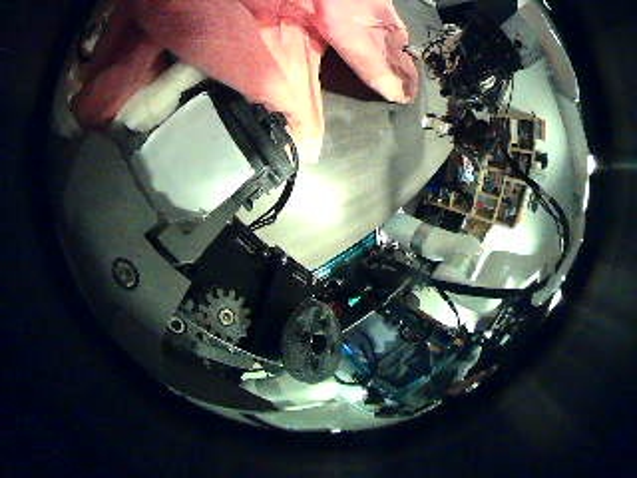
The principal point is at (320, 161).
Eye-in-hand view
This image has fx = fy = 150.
Of the point at [426, 106] and the point at [241, 212], the one sitting further away is the point at [426, 106].
The camera sees the point at [299, 222] at a depth of 22.4 cm.
The range from the camera to the point at [432, 136] is 39.9 cm.
With the point at [251, 214] set to zero depth, the point at [452, 156] sits at 109.7 cm.
The Euclidean distance from the point at [299, 222] to the point at [347, 162] measures 12.4 cm.
The point at [347, 162] lies at roughly 24.9 cm from the camera.
